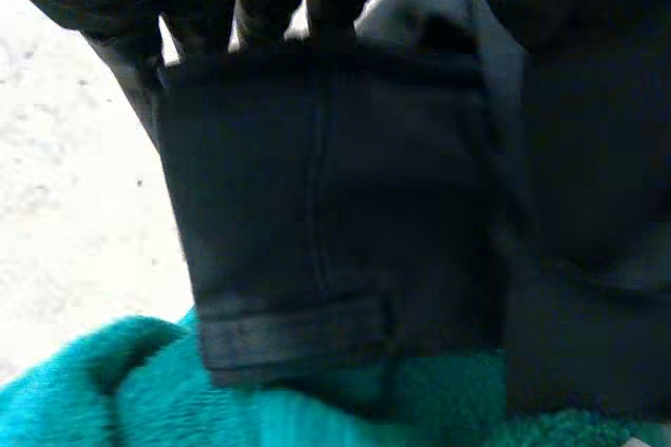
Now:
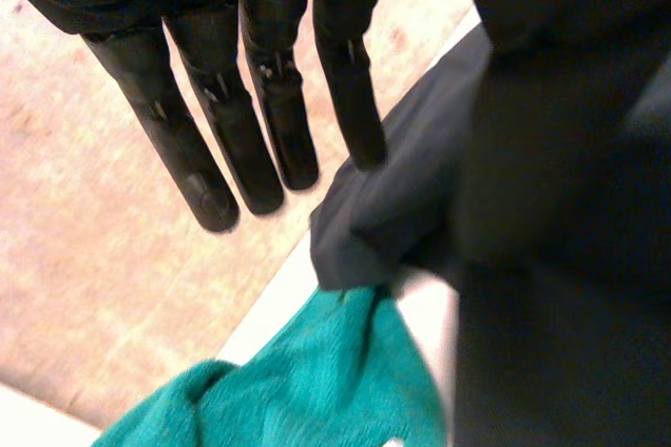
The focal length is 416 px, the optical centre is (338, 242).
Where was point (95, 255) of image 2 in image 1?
out of view
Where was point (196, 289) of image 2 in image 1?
[88, 259]
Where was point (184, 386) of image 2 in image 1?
[78, 358]
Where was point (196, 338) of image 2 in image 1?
[86, 325]
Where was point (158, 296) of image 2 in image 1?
[30, 267]
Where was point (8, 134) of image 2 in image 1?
out of view
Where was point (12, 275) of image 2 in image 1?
out of view
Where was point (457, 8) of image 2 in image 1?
out of view
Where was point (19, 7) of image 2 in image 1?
out of view
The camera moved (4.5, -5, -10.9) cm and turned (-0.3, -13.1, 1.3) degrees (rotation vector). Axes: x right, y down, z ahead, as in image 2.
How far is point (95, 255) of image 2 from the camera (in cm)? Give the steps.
Match in image 1: out of view, so can't triangulate
Depth ≈ 59.6 cm
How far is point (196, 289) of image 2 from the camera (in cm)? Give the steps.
Match in image 1: (88, 259)
Lens distortion: small
With the camera's turn undone = (88, 259) rotated by (0.3, 13.1, -1.3) degrees = (204, 259)
Shift in y = 259 - 289 = -30 px
Pixels from centre = 259 - 242 = 17 px
Depth = (focal length · move down - pixels from centre · move ahead) / shift = (416 · (-5) - 17 · (-10.9)) / (-30) = (-2080 - (-185.3)) / (-30) = -1894.7 / (-30) = 63.2 cm
